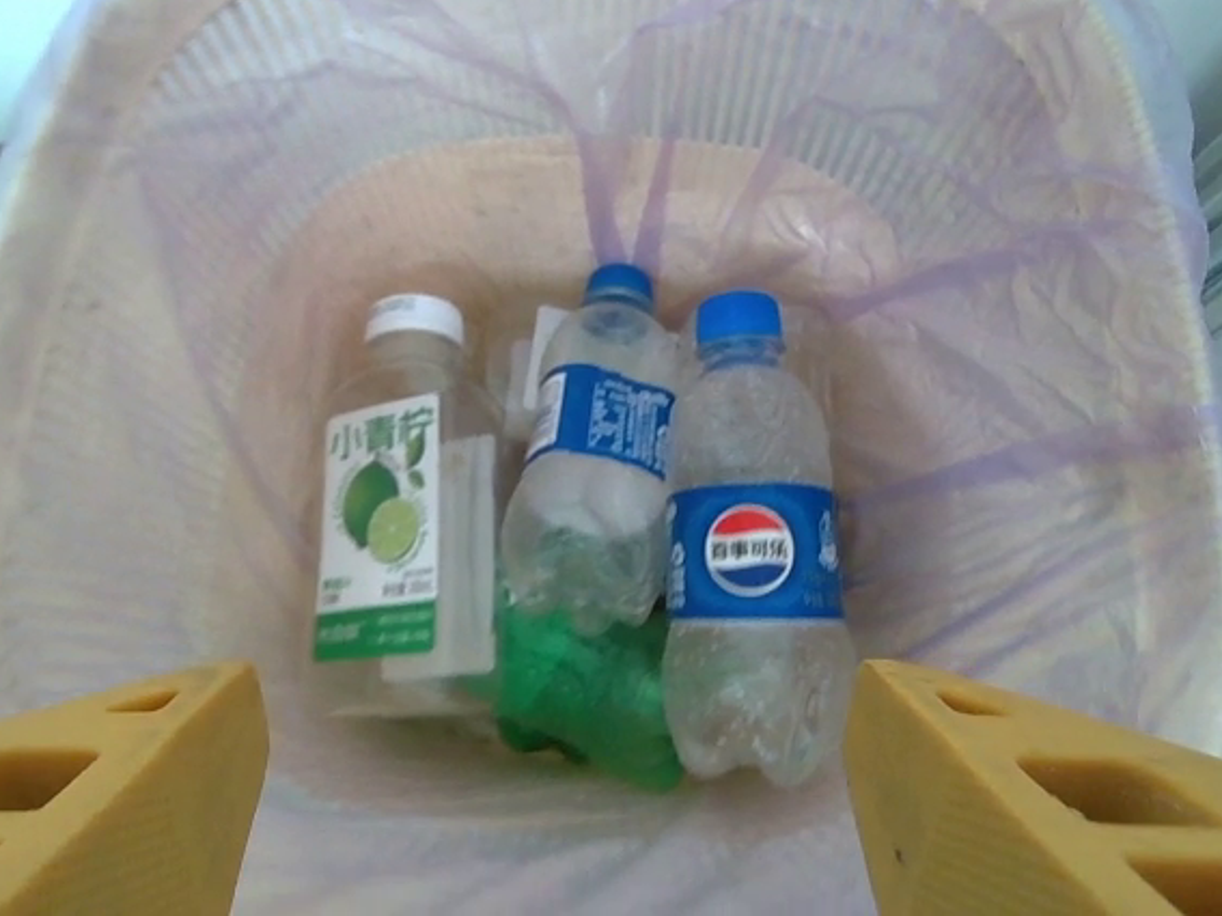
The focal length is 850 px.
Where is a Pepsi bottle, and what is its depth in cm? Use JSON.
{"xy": [753, 552], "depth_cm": 26.4}
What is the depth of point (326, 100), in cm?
27.0
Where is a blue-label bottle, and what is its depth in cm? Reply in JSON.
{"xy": [598, 442], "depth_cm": 30.4}
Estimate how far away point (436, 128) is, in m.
0.295
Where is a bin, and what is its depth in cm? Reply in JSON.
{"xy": [147, 313], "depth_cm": 22.7}
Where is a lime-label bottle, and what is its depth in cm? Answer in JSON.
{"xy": [393, 516], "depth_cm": 31.0}
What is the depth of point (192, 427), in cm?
25.1
